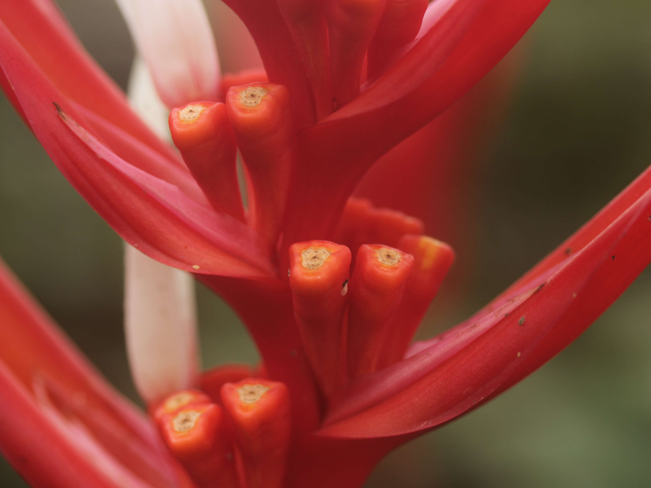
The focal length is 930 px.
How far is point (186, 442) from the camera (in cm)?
9.7
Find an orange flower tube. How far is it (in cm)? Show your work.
Location: (264, 149)
Edges: (257, 83), (273, 242)
Span in the image = √((273 - 257)² + (242 - 83)²) = 160 px
Physical span ≈ 1.6 cm
Depth = focal length × physical span / span in the image = 930 × 1.6 / 160 = 9.3 cm
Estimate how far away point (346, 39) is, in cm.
8.9
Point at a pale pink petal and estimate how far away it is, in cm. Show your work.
Location: (158, 290)
Edges: (137, 56), (162, 396)
Span in the image = √((162 - 137)² + (396 - 56)²) = 341 px
Physical span ≈ 4.5 cm
Depth = focal length × physical span / span in the image = 930 × 4.5 / 341 = 12.3 cm
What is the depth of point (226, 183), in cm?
9.6
